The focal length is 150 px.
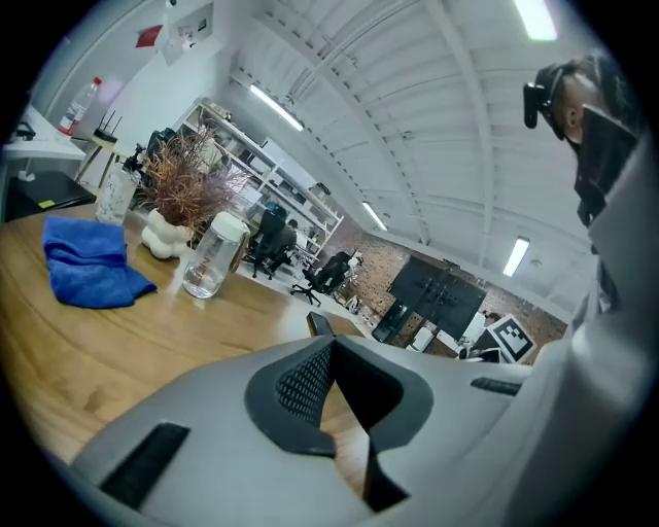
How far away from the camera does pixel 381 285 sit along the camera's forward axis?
3.886 metres

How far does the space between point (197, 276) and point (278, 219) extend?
2.057 metres

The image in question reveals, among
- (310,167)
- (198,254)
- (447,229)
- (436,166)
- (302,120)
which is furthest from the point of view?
(310,167)

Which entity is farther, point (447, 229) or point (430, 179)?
point (447, 229)

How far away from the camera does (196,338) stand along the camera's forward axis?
16.5 centimetres

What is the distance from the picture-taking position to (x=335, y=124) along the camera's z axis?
2154mm

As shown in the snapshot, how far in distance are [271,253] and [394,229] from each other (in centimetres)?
354.8

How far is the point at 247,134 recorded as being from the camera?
2.493 meters

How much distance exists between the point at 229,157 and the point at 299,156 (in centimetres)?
233.9

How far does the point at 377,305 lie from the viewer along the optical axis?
12.144 feet

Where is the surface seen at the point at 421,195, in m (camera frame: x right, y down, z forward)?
(1.703, -1.236, 2.544)

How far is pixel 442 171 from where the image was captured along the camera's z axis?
1792 mm

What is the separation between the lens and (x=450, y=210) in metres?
2.343

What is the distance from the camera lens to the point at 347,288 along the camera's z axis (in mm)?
4392

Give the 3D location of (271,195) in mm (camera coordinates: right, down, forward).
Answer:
(-1225, -1361, 2952)

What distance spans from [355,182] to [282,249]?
256.3 cm

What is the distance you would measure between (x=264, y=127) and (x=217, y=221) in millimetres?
3798

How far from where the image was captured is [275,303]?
0.426 meters

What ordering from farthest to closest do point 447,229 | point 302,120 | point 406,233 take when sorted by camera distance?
point 406,233 > point 447,229 > point 302,120

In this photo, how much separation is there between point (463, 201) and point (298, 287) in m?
3.291

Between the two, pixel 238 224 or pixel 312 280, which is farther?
pixel 312 280

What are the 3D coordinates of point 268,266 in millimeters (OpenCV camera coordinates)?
(-1116, 94, 2660)
